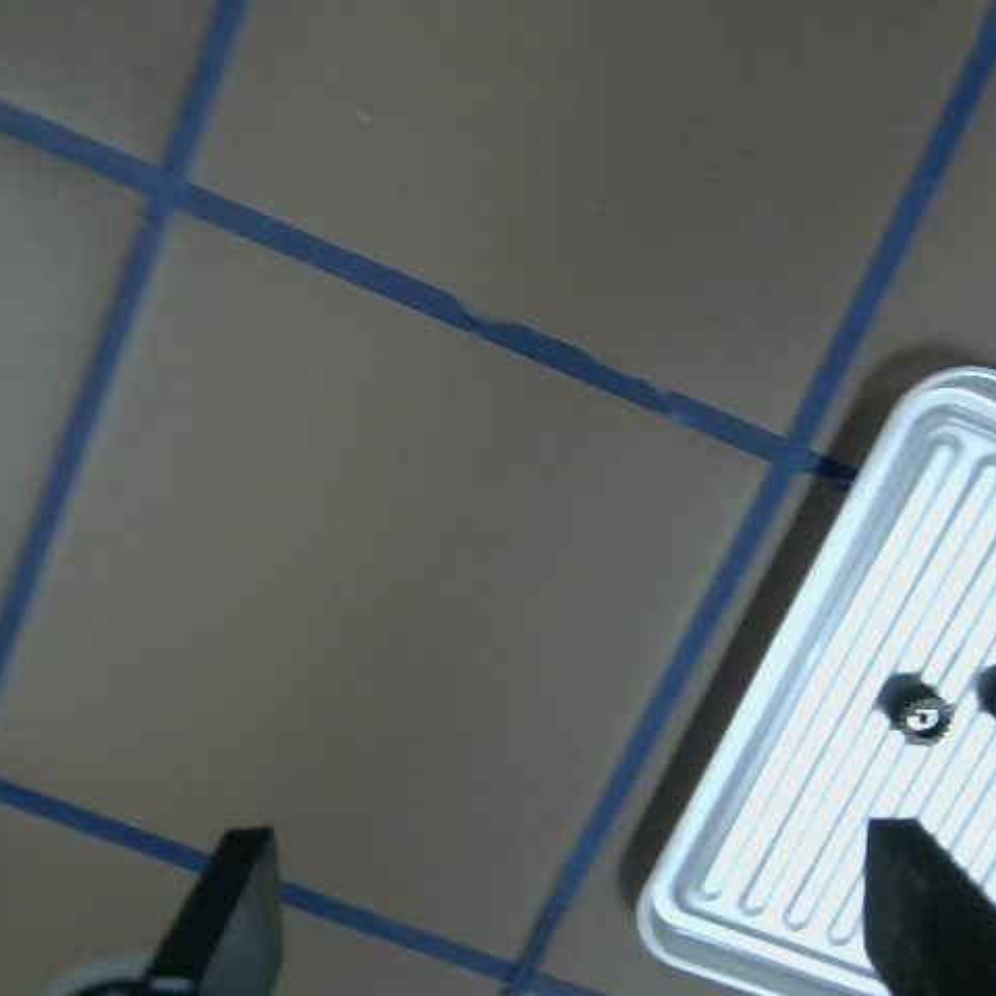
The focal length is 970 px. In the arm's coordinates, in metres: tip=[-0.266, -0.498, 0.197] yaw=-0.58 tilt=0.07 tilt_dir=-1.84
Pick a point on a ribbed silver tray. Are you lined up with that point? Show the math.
Ribbed silver tray: at (801, 833)
Going straight down, the gripper lands at: (515, 559)
Offset right in the image ≈ 0.112 m
Offset up in the image ≈ -0.117 m
Image right, in the arm's axes = (cos(yaw), sin(yaw)) = (cos(-0.58), sin(-0.58)) = (0.836, -0.548)
Image up, in the arm's axes = (-sin(yaw), cos(yaw)) = (0.548, 0.836)
Move = offset right · image right + offset up · image up = 0.112 · (0.836, -0.548) + (-0.117) · (0.548, 0.836) = (0.030, -0.159) m
Goal = tip + move = (-0.266, -0.498) + (0.030, -0.159) = (-0.236, -0.657) m
Length of the move = √(0.030² + (-0.159)²) = 0.162 m
Lined up (within 0.02 m)? 0.162 ≥ 0.02, so no
